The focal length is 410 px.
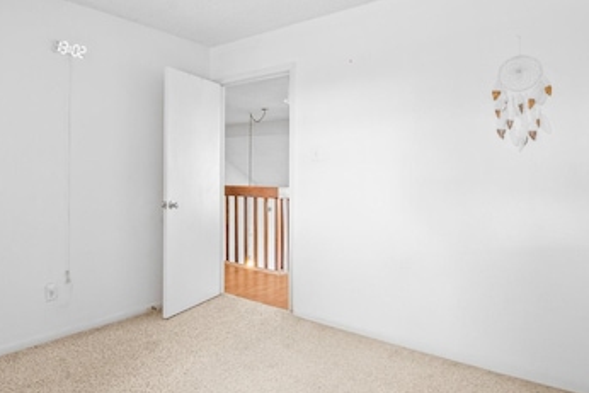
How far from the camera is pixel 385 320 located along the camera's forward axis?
3185mm

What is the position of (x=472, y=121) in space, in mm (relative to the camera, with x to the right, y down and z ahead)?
(1049, -474, 2851)

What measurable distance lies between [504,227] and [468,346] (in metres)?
0.78

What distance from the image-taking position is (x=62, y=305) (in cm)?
270

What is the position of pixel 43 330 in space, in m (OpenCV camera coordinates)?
(-1.77, 0.95, 2.60)

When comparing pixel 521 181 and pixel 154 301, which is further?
pixel 154 301

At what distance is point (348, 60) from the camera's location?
326 cm

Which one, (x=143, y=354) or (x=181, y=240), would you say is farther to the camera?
(x=181, y=240)

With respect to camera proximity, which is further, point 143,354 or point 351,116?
point 351,116

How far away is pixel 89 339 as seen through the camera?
2.72 m

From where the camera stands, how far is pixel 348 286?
10.9 ft

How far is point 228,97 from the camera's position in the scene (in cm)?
568

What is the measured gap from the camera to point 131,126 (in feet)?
10.4

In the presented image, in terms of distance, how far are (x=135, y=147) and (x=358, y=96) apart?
1803 millimetres

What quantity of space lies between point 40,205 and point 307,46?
2.41 metres

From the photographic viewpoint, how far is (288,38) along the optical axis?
3523mm

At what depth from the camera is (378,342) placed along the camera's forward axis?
3.15m

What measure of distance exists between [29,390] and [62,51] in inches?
85.3

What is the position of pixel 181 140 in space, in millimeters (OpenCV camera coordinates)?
(-984, -479, 3349)

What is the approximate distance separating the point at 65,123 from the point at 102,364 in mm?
1666

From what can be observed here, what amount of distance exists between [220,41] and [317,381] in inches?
118
